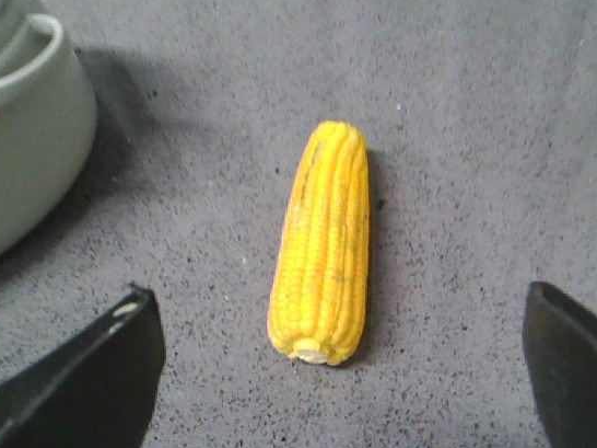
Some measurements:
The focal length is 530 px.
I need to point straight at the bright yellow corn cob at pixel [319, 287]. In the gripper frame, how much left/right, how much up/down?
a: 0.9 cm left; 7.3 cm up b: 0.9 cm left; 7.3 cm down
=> b
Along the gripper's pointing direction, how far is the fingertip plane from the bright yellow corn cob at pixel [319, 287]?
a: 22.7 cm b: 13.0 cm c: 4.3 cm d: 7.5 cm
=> b
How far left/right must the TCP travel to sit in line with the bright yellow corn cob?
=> 0.9 cm left
